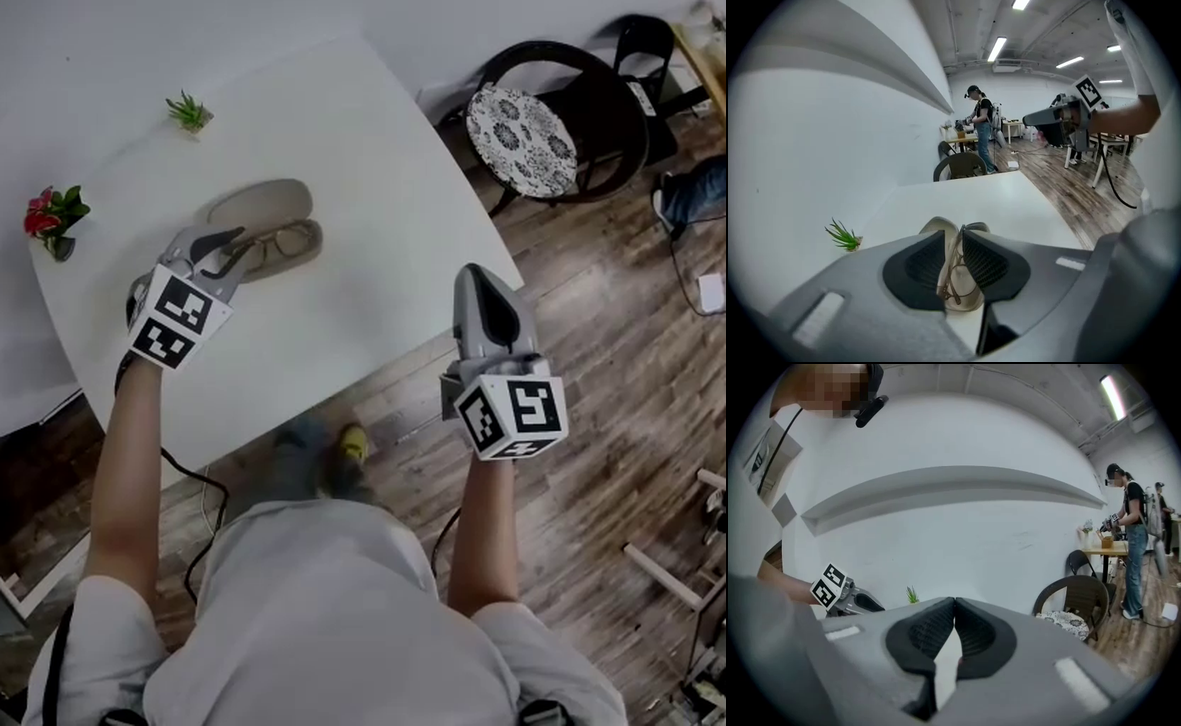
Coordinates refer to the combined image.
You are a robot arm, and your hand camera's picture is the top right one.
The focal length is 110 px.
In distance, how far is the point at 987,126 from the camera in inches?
62.33

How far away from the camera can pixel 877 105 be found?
0.396 metres

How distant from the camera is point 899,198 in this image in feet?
1.446

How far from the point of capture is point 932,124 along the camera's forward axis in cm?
133.3

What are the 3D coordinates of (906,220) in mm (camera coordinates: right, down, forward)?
(-152, 126, 319)

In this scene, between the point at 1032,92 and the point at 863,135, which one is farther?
the point at 1032,92

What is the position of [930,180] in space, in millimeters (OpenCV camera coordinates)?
(-242, -3, 1037)

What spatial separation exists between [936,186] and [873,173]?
279 mm

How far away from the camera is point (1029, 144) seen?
308.8cm

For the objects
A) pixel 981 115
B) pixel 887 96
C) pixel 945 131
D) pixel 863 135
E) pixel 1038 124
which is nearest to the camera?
pixel 1038 124

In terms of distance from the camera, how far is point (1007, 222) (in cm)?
24.8

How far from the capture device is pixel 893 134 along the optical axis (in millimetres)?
532

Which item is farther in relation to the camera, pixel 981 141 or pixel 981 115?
pixel 981 141

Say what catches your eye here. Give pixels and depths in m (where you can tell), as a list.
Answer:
- glasses (952,280)
- case (933,227): 0.236 m
- person (981,126): 1.598 m

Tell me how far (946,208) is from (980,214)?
0.110 meters

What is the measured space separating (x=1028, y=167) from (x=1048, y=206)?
2.101 m

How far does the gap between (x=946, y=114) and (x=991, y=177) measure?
286.2 centimetres

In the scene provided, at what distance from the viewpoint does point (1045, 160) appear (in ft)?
6.582
